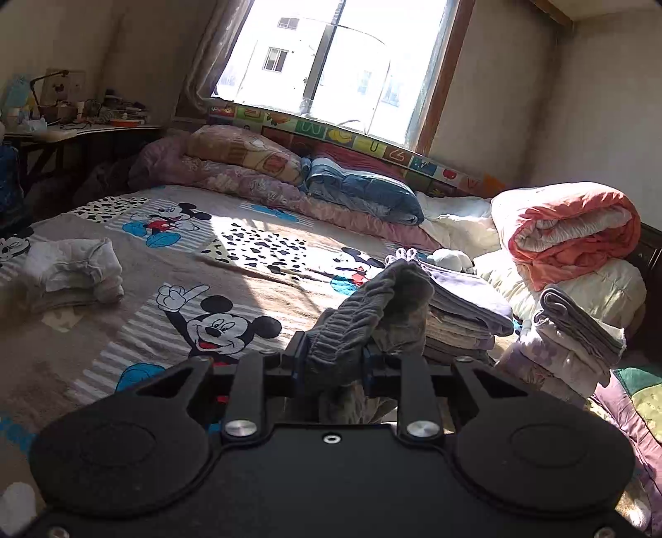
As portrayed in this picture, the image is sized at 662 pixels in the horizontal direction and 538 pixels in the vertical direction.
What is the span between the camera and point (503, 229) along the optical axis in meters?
0.972

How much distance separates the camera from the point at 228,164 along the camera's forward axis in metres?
1.269

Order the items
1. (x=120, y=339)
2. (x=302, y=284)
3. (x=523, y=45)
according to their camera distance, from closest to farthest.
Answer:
1. (x=120, y=339)
2. (x=302, y=284)
3. (x=523, y=45)

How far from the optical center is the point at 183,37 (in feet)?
4.283

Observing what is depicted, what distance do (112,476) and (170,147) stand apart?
157.2cm

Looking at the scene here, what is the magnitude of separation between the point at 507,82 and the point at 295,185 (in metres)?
1.542

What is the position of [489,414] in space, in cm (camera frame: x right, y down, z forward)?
(3.7, 3.5, 6.0)

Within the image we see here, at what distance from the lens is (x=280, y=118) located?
1533 mm

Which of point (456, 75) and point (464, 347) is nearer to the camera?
point (464, 347)

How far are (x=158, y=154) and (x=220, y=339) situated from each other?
120.4 centimetres

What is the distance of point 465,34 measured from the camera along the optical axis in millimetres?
1367

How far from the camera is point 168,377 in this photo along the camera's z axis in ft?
0.256

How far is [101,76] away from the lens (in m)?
1.326

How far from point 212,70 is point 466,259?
157.0 centimetres

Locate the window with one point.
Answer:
[331,62]

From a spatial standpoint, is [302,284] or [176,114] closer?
[302,284]

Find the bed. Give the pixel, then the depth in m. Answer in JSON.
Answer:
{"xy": [124, 248], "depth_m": 0.600}

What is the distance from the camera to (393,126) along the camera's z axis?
5.653 ft

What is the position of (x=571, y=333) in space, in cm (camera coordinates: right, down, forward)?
(47.8, 13.5, 47.0)
